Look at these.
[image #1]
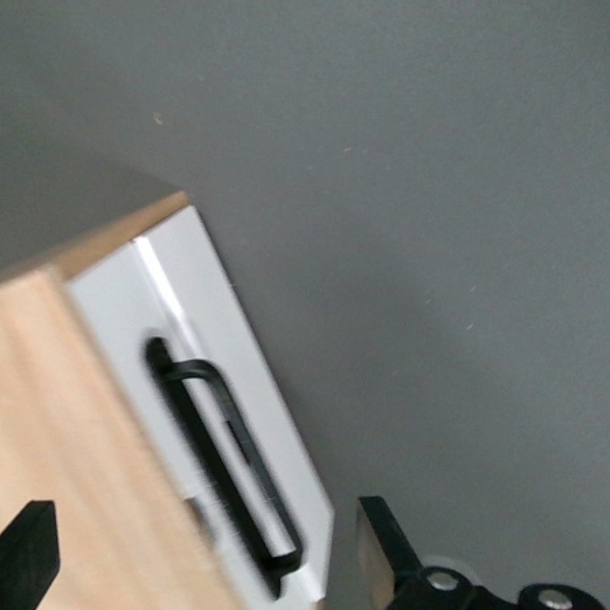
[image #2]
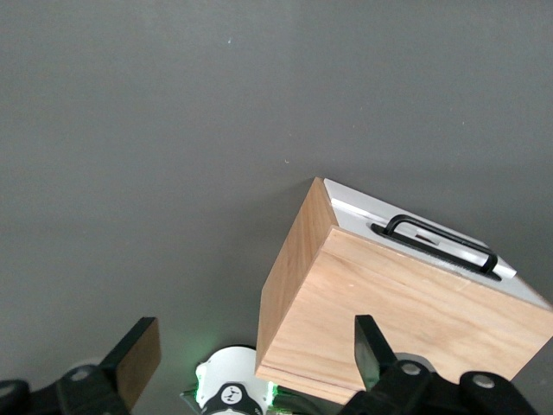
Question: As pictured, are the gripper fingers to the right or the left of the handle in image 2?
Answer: left

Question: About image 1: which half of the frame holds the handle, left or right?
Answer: left

